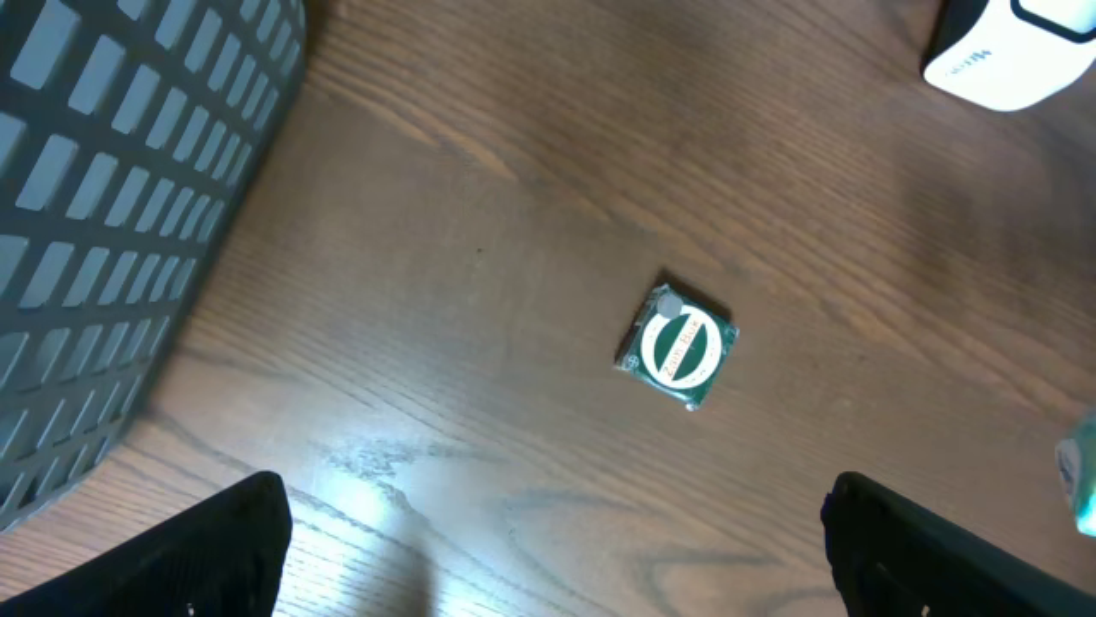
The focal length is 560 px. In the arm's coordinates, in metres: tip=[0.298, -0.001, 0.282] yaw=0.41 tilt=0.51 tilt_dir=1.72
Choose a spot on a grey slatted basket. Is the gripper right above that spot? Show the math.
Grey slatted basket: at (149, 84)
Where the gripper would land: (490, 373)
Gap right in the image ≈ -0.137 m
Gap up in the image ≈ 0.122 m
Image right, in the arm's axes = (cos(yaw), sin(yaw)) = (cos(0.41), sin(0.41)) = (0.917, 0.399)
Image up, in the arm's axes = (-sin(yaw), cos(yaw)) = (-0.399, 0.917)
Move = gap right × image right + gap up × image up = -0.137 × (0.917, 0.399) + 0.122 × (-0.399, 0.917) = (-0.174, 0.057) m
Target = tip + move = (0.298, -0.001) + (-0.174, 0.057) = (0.124, 0.056) m
Distance to move = √((-0.174)² + 0.057²) = 0.183 m
Lined up (within 0.02 m)? 0.183 ≥ 0.02, so no
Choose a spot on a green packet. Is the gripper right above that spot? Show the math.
Green packet: at (679, 341)
Where the gripper would land: (490, 373)
Gap right in the image ≈ 0.126 m
Gap up in the image ≈ 0.024 m
Image right, in the arm's axes = (cos(yaw), sin(yaw)) = (cos(0.41), sin(0.41)) = (0.917, 0.399)
Image up, in the arm's axes = (-sin(yaw), cos(yaw)) = (-0.399, 0.917)
Move = gap right × image right + gap up × image up = 0.126 × (0.917, 0.399) + 0.024 × (-0.399, 0.917) = (0.106, 0.072) m
Target = tip + move = (0.298, -0.001) + (0.106, 0.072) = (0.404, 0.071) m
Distance to move = √(0.106² + 0.072²) = 0.128 m
Lined up (within 0.02 m)? 0.128 ≥ 0.02, so no
